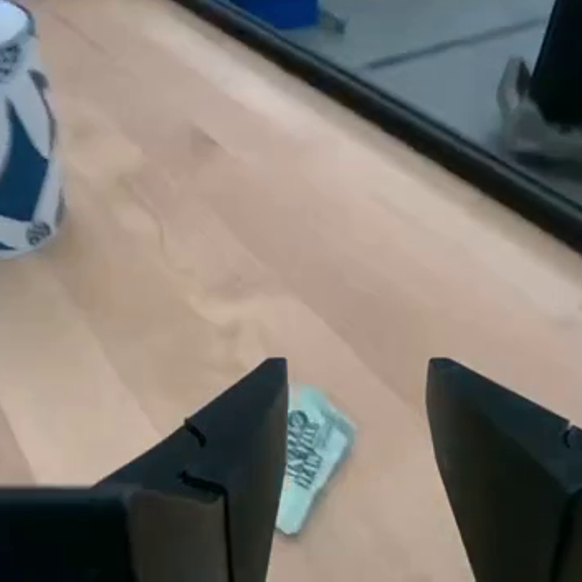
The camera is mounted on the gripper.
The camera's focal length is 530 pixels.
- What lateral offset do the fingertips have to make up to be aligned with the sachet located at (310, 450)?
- left by 0.9 centimetres
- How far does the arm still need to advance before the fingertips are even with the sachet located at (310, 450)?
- 7.7 centimetres
